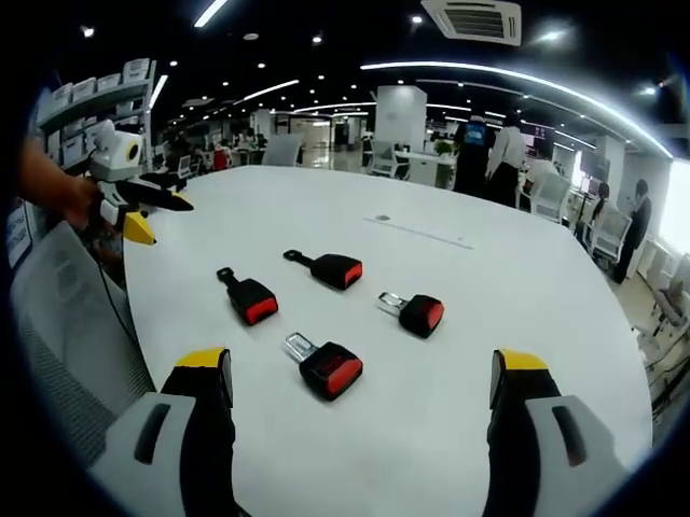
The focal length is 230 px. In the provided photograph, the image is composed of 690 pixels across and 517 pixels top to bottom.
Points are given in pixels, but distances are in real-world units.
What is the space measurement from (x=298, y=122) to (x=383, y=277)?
22.298 ft

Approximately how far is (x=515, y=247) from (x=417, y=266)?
351mm

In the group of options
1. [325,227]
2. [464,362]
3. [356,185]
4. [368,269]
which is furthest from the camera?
[356,185]

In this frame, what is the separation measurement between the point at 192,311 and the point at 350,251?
0.32m

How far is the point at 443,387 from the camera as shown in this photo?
0.645ft

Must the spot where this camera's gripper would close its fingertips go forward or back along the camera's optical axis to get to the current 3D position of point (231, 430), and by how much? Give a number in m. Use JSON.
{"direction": "back", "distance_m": 0.082}

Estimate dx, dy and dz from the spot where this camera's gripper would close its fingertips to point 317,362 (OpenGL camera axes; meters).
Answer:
(-0.037, -0.044, -0.077)

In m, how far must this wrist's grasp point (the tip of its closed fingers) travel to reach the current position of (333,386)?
0.09

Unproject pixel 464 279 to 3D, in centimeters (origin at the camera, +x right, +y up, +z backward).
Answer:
(20.4, -4.7, -37.7)

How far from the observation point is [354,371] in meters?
0.20

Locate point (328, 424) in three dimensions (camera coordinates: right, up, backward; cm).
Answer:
(-2.1, -15.5, -16.3)

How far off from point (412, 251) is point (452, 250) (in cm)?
9.9

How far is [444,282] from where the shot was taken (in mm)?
370

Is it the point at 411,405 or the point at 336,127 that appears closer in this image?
the point at 411,405

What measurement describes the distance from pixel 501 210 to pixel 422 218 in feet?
1.67

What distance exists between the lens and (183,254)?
0.42 meters

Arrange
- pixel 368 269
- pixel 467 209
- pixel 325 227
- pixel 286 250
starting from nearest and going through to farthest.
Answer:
pixel 368 269 → pixel 286 250 → pixel 325 227 → pixel 467 209

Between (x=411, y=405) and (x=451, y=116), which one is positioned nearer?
(x=411, y=405)

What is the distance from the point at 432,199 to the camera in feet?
2.92

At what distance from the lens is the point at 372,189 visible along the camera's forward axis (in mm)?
986

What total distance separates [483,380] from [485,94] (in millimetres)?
6390

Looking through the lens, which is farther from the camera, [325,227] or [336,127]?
[336,127]

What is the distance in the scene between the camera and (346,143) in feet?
18.46

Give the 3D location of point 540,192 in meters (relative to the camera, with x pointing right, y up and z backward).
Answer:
(1.996, 0.649, -1.727)

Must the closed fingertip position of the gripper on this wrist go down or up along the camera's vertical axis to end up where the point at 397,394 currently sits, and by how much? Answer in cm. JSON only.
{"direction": "down", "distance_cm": 7.9}

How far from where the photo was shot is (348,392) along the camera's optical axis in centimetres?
19.6

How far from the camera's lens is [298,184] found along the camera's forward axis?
102.9cm
